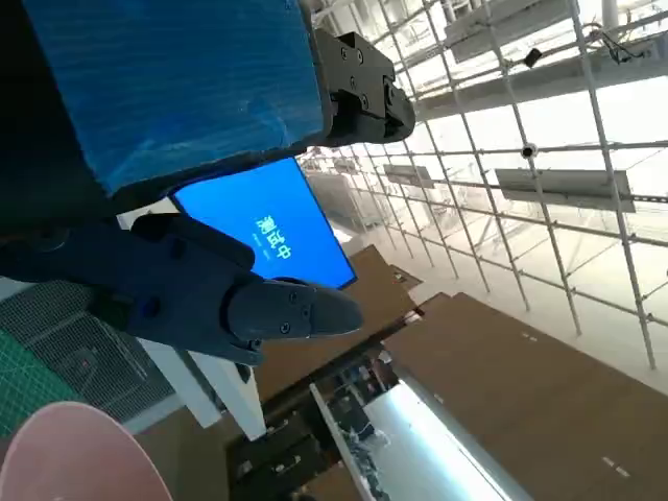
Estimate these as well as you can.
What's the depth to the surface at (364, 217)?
576.3 centimeters
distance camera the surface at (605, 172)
258.7 centimeters
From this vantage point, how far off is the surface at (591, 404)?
231.3 centimeters
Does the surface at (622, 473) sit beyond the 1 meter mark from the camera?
Yes
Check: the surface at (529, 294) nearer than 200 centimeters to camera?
No
